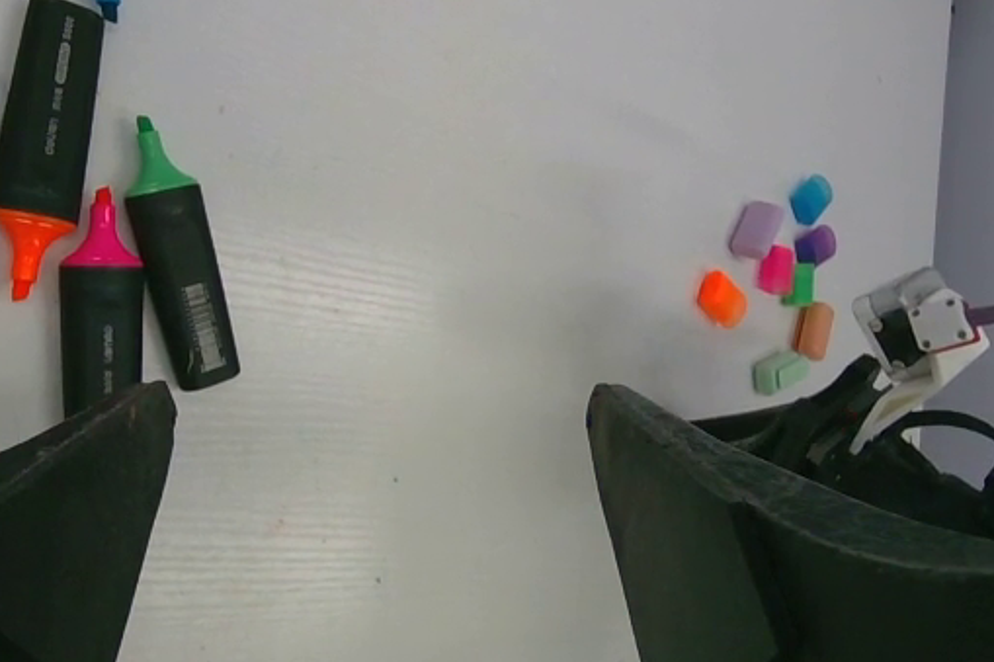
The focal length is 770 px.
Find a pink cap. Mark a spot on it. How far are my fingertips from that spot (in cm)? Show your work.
Where the fingertips would meet: at (379, 397), depth ≈ 14.9 cm
Pink cap: at (102, 248), depth ≈ 25.5 cm
Ahead = object depth − fingertip depth = 25.5 − 14.9 = 10.6 cm
Right of the fingertips ≈ -9.7 cm
Down from the fingertips ≈ -3.8 cm
Distance = √(ahead² + right² + down²) = √(10.6² + (-9.7)² + (-3.8)²) = 14.9 cm
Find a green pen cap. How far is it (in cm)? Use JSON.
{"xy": [159, 174], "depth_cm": 26.6}
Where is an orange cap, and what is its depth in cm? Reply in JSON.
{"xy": [28, 233], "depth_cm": 24.2}
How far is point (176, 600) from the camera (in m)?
0.285
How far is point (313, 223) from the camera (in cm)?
31.8
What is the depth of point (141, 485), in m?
0.135
